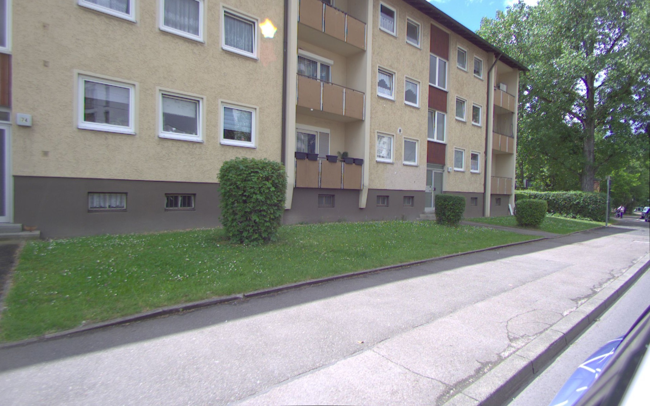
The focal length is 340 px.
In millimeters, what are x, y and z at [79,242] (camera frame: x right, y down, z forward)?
(-4770, 824, 6639)

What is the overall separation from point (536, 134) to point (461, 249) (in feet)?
86.9

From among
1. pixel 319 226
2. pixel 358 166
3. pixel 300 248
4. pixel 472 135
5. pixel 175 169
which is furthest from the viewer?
pixel 472 135

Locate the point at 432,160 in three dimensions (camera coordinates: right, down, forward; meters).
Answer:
(5.76, -1.91, 17.27)

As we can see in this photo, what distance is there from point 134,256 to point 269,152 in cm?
616

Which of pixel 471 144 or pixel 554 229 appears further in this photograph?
pixel 471 144

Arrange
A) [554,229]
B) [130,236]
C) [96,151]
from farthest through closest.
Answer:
[554,229], [96,151], [130,236]

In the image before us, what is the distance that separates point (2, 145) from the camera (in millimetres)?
7288

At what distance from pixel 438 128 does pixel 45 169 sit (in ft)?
56.8

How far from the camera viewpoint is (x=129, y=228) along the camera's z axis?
867 cm

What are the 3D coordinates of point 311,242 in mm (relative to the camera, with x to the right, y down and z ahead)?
(-210, 959, 7822)

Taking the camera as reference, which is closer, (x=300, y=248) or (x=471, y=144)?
(x=300, y=248)

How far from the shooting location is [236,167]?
23.7 ft

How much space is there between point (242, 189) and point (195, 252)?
1841mm

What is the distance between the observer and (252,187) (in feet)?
23.2

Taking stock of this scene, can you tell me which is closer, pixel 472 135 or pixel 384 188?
pixel 384 188

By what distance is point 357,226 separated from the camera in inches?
427

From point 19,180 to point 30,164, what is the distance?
0.38 meters

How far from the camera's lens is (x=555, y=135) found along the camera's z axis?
31.7 meters

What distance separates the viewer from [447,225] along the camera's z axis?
499 inches

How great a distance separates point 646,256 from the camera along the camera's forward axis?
29.0 ft

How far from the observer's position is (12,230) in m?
7.14

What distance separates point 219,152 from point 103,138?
2973 millimetres
